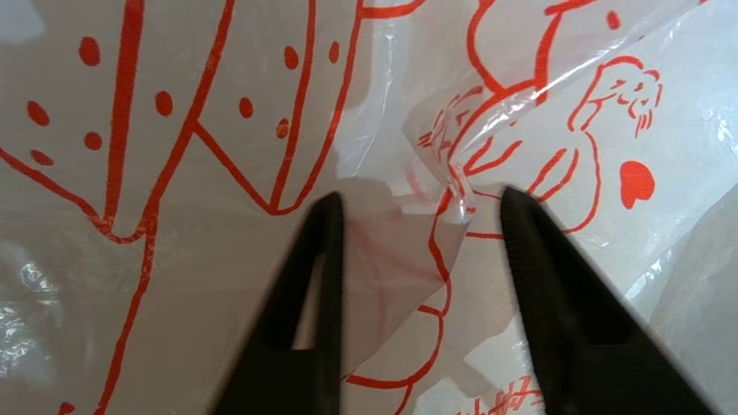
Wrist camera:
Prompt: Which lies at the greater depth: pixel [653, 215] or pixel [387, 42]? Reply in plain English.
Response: Farther: pixel [653, 215]

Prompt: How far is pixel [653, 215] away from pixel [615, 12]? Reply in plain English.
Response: Straight line: 7.2cm.

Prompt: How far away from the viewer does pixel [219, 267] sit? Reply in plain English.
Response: Looks like 13.7cm.

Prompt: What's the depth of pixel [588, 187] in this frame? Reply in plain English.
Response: That's 16.4cm.

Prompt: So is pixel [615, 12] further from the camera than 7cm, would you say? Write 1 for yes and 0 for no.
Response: 1

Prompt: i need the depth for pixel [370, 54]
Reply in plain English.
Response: Close to 13.5cm.

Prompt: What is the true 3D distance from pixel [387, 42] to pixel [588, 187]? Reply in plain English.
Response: I'd say 8.6cm.

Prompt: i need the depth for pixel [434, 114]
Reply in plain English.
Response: It's 14.6cm away.

